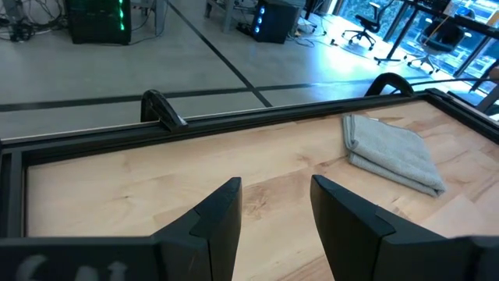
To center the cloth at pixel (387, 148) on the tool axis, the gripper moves 208 mm right and 92 mm down.
